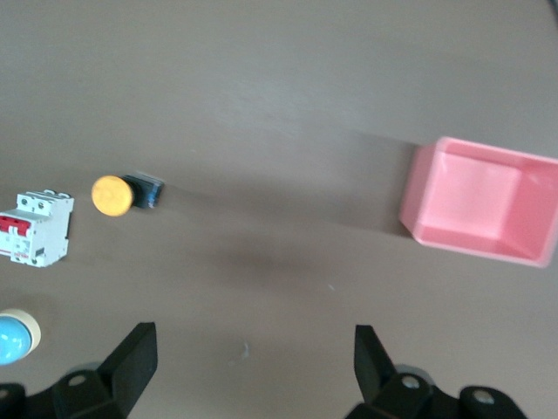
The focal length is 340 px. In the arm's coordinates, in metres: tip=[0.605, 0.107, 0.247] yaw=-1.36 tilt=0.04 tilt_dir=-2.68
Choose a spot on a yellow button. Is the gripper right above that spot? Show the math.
Yellow button: pixel (114, 195)
Spot straight below the gripper: (268, 228)
Error right in the picture ≈ -0.144 m
Error up in the picture ≈ 0.051 m
Picture right, in the arm's axes = (cos(yaw), sin(yaw)) = (cos(-1.36), sin(-1.36)) = (0.209, -0.978)
Picture up, in the arm's axes = (-sin(yaw), cos(yaw)) = (0.978, 0.209)
Move = error right * picture right + error up * picture up = -0.144 * (0.209, -0.978) + 0.051 * (0.978, 0.209) = (0.020, 0.151) m
Goal = tip + move = (0.605, 0.107) + (0.020, 0.151) = (0.625, 0.258) m
Distance to move = sqrt(0.020^2 + 0.151^2) = 0.152 m
Lined up (within 0.02 m)? 0.152 >= 0.02, so no
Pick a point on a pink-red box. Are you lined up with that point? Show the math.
Pink-red box: pixel (481, 202)
Spot straight below the gripper: (268, 228)
Error right in the picture ≈ 0.262 m
Error up in the picture ≈ 0.028 m
Picture right, in the arm's axes = (cos(yaw), sin(yaw)) = (cos(-1.36), sin(-1.36)) = (0.209, -0.978)
Picture up, in the arm's axes = (-sin(yaw), cos(yaw)) = (0.978, 0.209)
Move = error right * picture right + error up * picture up = 0.262 * (0.209, -0.978) + 0.028 * (0.978, 0.209) = (0.082, -0.250) m
Goal = tip + move = (0.605, 0.107) + (0.082, -0.250) = (0.687, -0.143) m
Distance to move = sqrt(0.082^2 + (-0.250)^2) = 0.263 m
Lined up (within 0.02 m)? 0.263 >= 0.02, so no
